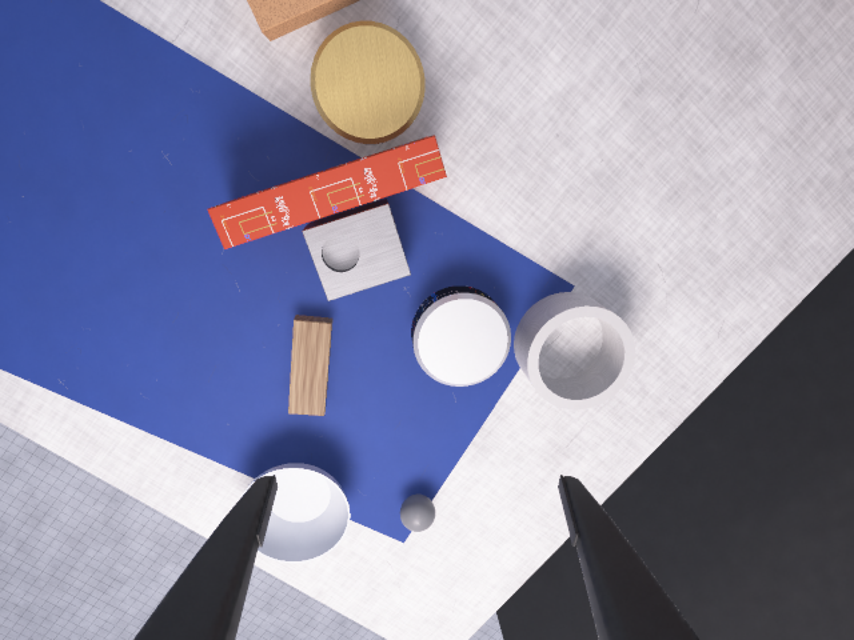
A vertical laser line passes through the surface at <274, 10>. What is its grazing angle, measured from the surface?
approximately 90 deg
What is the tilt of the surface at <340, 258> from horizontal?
approximately 0 deg
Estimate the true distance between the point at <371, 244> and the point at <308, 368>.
approximately 13.1 cm
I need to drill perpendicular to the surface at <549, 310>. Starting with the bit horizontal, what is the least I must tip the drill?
approximately 0 deg
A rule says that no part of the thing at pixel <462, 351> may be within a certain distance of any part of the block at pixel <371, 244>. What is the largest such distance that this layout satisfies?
approximately 3.4 cm
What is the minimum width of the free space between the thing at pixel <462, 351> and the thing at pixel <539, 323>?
approximately 1.2 cm
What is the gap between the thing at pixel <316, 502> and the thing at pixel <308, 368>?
approximately 4.4 cm
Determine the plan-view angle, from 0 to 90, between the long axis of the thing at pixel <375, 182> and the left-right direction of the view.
approximately 17 deg
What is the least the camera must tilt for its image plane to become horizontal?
approximately 18 deg
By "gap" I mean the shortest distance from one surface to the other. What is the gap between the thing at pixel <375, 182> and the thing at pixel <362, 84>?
approximately 0.6 cm
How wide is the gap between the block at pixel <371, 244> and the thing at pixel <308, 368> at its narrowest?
approximately 2.7 cm
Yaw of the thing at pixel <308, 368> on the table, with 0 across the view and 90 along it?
approximately 83 deg
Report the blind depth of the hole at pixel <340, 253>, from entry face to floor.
approximately 0.9 cm
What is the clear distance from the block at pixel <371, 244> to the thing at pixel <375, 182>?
approximately 0.7 cm
